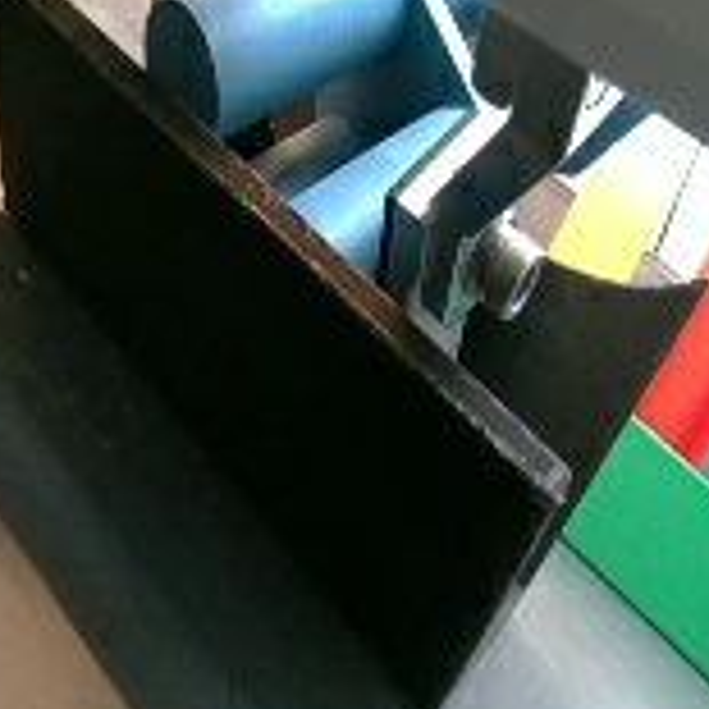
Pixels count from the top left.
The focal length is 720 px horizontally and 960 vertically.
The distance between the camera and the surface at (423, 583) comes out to 4.0 inches.
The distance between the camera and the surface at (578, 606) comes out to 9.6 inches.
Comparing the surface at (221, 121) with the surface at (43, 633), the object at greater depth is the surface at (221, 121).
